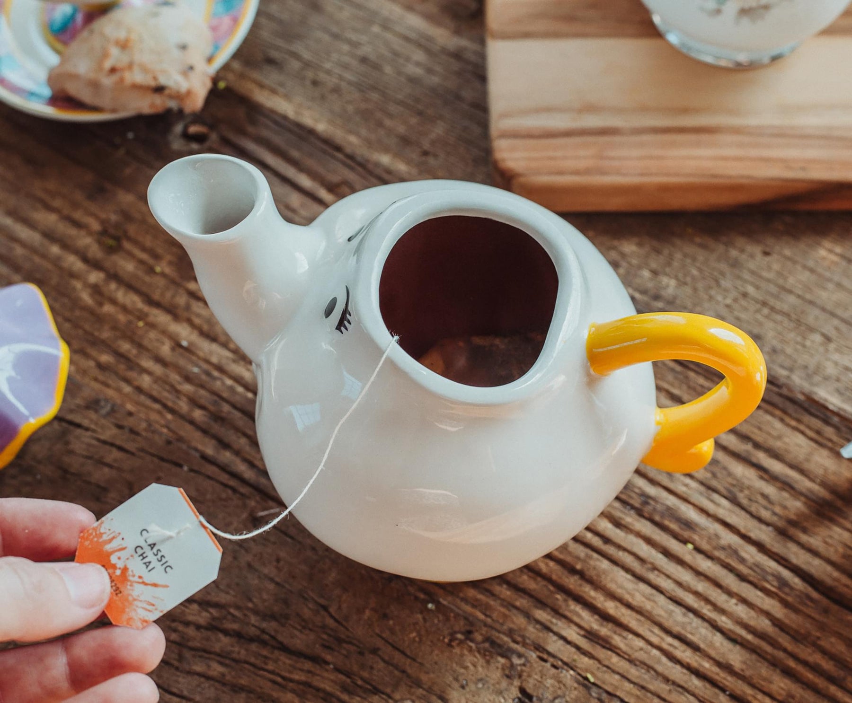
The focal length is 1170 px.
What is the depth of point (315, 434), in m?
0.31
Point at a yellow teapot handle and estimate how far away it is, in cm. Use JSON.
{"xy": [687, 345], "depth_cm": 29.4}
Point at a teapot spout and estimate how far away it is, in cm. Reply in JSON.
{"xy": [237, 244], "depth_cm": 30.6}
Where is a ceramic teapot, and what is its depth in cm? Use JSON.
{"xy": [417, 415], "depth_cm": 29.9}
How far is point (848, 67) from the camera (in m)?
0.44
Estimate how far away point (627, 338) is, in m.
0.30
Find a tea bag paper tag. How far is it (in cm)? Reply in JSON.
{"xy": [151, 555], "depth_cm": 31.8}
